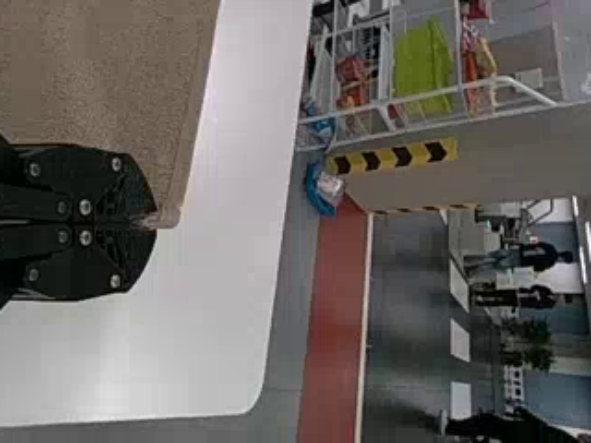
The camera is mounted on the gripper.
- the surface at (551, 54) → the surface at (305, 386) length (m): 2.22
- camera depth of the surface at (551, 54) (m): 2.11
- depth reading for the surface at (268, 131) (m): 0.55
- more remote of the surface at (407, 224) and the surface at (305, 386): surface at (407, 224)
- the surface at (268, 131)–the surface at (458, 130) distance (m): 1.91
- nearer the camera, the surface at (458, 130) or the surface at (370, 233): surface at (458, 130)
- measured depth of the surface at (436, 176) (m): 2.50
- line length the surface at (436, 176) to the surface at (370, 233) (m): 0.95
